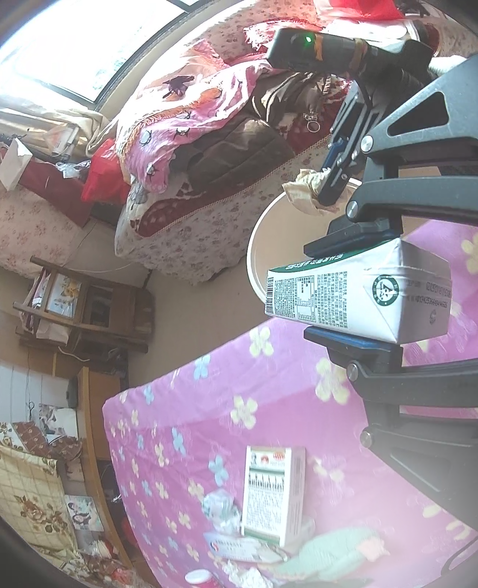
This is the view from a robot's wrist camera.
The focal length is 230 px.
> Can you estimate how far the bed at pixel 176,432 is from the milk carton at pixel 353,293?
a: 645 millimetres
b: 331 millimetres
b
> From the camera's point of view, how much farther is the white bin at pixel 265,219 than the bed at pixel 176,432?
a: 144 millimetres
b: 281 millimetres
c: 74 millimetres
a
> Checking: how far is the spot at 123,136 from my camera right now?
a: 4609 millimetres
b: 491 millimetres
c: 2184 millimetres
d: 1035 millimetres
b
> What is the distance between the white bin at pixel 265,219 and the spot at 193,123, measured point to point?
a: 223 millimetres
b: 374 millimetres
b
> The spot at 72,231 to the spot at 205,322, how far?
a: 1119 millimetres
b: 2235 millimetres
a
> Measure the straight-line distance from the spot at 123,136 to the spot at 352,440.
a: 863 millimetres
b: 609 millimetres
a
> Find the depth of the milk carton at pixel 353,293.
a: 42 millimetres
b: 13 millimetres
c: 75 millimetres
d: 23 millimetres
c
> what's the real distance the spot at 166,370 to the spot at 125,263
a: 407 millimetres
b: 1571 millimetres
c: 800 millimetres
c
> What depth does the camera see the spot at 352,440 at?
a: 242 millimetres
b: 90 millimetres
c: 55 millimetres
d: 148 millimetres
d
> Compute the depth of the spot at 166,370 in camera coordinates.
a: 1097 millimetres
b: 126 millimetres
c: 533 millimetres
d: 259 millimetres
a
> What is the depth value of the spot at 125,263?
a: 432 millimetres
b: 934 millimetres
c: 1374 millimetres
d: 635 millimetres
c
